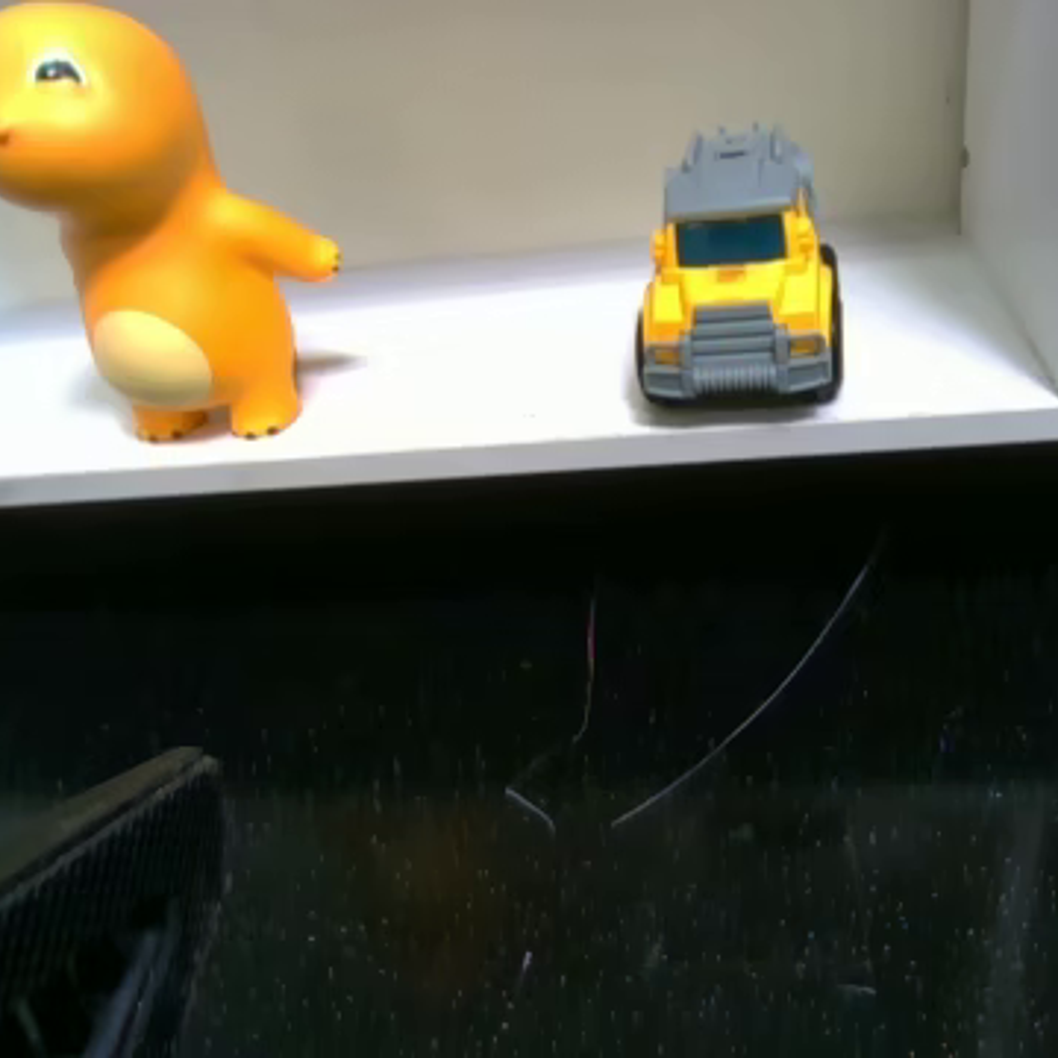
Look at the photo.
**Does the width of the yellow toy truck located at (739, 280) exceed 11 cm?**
No

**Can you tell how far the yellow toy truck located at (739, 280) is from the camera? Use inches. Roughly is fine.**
Approximately 11 in

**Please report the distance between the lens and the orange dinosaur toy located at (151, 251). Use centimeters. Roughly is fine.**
Approximately 29 cm

